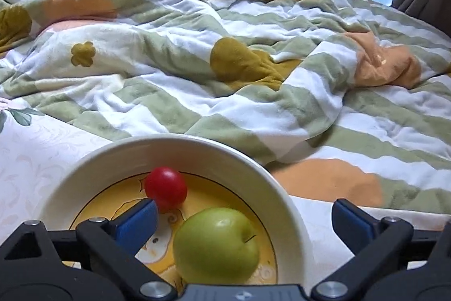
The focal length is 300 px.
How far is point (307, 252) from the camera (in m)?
0.18
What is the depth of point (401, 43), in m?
0.76
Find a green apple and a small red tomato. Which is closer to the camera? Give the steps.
Green apple: at (216, 244), depth ~ 15.7 cm
Small red tomato: at (166, 189), depth ~ 20.5 cm
Compare the depths: 15.7 < 20.5
Closer: green apple
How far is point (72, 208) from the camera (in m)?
0.20
